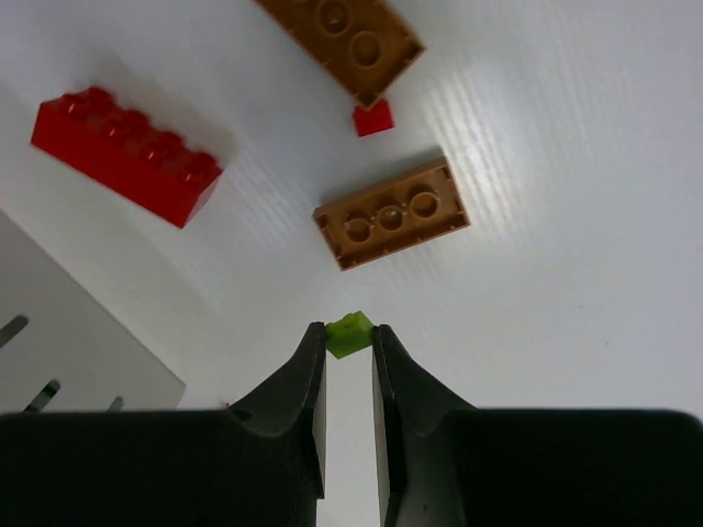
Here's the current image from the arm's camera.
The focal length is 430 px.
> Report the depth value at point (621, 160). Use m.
Roughly 0.186 m.
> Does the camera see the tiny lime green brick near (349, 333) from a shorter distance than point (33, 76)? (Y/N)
Y
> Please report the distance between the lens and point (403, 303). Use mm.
I'd estimate 231 mm.
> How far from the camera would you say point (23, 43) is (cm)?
That's 17.3 cm.
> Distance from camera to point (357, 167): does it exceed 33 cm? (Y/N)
N
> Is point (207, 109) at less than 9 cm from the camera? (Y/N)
N
